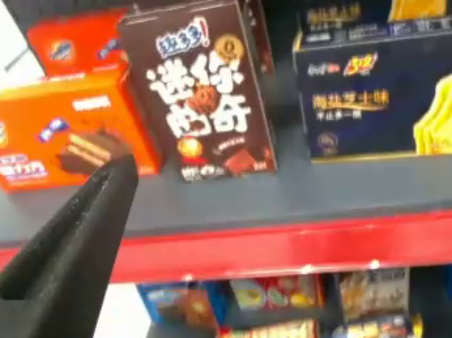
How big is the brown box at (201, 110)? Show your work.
Actual size ≈ 14.4 cm
Edges: (178, 3), (216, 176)
Apparent size = √((216 - 178)² + (176 - 3)²) = 177 px
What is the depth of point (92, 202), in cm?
10.1
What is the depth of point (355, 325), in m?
0.53
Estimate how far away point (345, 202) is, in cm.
33.8
